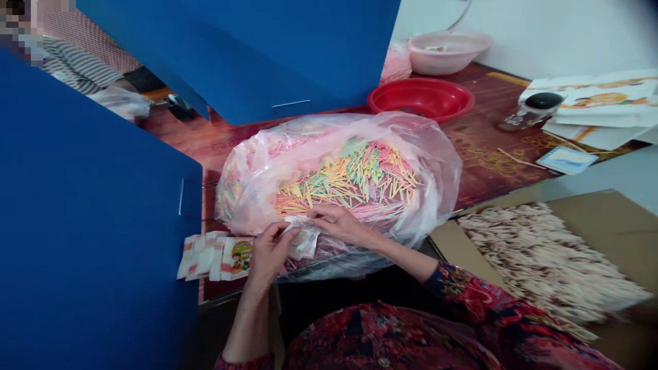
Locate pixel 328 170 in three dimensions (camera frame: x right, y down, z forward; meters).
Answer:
(0.014, -0.055, 0.463)

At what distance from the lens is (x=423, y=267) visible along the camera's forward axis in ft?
0.826

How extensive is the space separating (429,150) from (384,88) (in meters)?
0.372

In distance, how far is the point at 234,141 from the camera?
62.7cm

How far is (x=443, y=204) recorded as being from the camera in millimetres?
387

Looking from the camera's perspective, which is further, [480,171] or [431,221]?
[480,171]

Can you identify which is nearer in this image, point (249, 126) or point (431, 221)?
point (431, 221)

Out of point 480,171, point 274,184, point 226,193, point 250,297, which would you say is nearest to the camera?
point 250,297

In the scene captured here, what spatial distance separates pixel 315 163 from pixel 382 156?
0.199 meters

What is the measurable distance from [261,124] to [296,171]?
1.459ft

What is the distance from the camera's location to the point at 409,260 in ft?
0.843

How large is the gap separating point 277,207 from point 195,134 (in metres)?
0.647

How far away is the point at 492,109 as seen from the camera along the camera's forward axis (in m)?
0.569

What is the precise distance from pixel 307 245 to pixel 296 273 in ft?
0.249

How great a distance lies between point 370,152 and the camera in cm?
46.5

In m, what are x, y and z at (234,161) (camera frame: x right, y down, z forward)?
(-0.242, -0.083, 0.433)

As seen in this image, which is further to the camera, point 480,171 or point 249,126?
point 249,126

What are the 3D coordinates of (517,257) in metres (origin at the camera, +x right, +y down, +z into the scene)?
(0.536, 0.270, 0.442)

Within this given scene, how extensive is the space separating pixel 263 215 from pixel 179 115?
0.800 meters

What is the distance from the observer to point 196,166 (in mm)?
513

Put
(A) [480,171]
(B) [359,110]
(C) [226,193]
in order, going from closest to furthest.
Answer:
1. (C) [226,193]
2. (A) [480,171]
3. (B) [359,110]

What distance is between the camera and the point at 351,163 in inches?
18.33

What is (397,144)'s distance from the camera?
1.482ft
